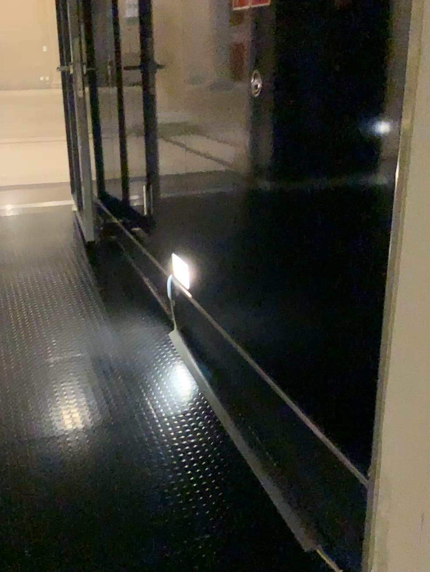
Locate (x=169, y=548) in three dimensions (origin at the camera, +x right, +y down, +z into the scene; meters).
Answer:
(-0.13, 0.78, 2.03)

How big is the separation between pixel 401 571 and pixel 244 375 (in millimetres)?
1062

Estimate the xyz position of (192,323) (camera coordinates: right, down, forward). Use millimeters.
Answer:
(-107, 179, 3287)

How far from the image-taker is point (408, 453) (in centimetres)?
168

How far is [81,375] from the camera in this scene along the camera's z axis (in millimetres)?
2979

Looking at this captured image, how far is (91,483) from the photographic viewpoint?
230cm

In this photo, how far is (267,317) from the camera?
2.35 m

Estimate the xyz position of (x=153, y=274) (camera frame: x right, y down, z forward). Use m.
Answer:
(-0.34, -0.06, 3.82)

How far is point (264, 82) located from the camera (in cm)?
223

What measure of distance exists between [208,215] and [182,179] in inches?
65.9

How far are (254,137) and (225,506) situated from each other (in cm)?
122

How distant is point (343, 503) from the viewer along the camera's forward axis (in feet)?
6.51

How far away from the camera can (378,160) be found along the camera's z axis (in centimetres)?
163

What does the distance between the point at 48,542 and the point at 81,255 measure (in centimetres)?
272

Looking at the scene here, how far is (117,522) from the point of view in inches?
83.7

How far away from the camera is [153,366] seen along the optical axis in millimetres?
3074

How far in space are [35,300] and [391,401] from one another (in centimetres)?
251
